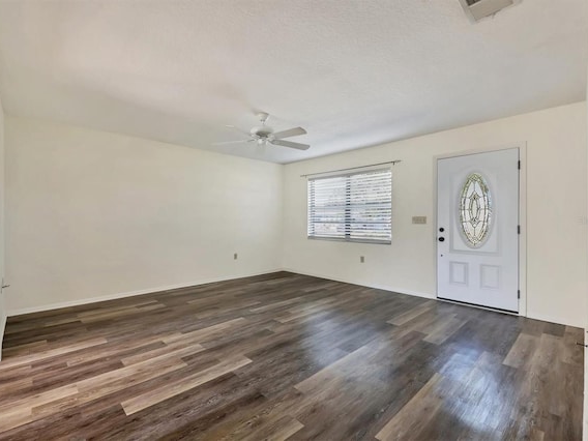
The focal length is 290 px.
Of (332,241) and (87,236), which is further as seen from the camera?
(332,241)

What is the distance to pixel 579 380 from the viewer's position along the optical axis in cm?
226

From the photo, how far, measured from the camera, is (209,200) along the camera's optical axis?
215 inches

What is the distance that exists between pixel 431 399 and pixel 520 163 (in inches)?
126

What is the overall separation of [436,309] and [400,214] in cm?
157

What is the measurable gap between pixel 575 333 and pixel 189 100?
484cm

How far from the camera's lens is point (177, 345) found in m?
2.78

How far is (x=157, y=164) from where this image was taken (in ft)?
15.6

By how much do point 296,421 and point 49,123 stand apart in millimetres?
4657

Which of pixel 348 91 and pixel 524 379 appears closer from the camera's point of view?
pixel 524 379

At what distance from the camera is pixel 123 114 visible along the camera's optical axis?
11.5ft

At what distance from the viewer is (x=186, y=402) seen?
193cm

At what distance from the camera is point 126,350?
2.65 m

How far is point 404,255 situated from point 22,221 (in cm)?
551

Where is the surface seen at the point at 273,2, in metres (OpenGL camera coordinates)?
(-0.12, 1.32, -1.73)

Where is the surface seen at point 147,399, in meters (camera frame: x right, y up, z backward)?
(-1.02, -1.25, -1.95)

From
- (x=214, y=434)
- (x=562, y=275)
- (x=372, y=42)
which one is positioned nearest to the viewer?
(x=214, y=434)

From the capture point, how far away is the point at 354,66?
2441 millimetres

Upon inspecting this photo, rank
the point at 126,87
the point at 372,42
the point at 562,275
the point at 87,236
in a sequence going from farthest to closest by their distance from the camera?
the point at 87,236 → the point at 562,275 → the point at 126,87 → the point at 372,42

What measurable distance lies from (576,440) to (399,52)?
2726 mm

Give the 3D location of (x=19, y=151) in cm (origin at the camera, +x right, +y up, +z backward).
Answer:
(-356, 89, -356)

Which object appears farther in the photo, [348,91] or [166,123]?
[166,123]

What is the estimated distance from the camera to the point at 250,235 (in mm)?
6132
